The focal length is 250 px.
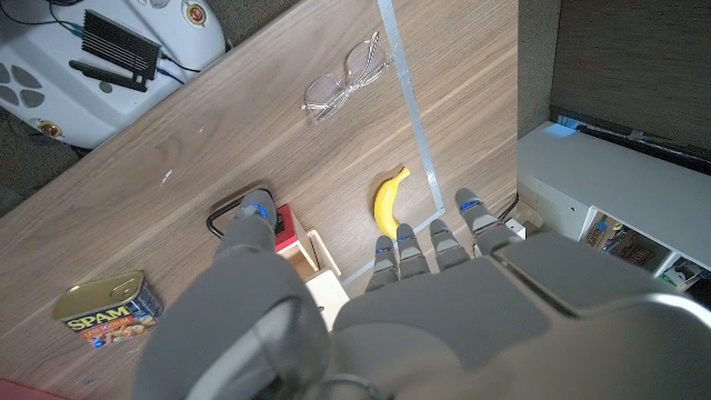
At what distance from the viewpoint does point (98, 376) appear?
1.567 ft

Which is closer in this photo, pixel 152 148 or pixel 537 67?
pixel 152 148

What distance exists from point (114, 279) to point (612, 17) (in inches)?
83.07

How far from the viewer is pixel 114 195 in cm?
33.3

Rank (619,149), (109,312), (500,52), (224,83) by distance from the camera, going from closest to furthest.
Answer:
1. (224,83)
2. (109,312)
3. (500,52)
4. (619,149)

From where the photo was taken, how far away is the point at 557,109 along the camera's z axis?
5.833 feet

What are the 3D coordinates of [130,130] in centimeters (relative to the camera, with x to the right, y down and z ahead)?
(-28.0, -9.3, 30.5)

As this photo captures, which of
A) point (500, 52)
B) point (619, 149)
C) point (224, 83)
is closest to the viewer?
point (224, 83)

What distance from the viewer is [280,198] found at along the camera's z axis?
0.424 meters

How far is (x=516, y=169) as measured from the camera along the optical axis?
0.625m

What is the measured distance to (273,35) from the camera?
0.306 metres

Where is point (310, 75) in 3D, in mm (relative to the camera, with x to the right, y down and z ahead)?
(-64, -176, 344)

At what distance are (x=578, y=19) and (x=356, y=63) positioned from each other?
1774 mm

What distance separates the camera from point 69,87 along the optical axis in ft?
2.004

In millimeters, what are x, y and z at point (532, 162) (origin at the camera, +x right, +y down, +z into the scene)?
(1229, -317, 1718)

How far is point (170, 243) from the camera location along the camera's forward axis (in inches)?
15.58

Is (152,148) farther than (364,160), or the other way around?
(364,160)

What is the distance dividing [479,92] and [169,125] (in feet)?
1.658

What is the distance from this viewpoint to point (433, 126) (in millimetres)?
465

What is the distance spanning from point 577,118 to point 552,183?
516mm

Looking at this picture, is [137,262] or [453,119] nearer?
[137,262]

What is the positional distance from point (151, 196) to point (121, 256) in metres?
0.111

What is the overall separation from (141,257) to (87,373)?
28.3 centimetres
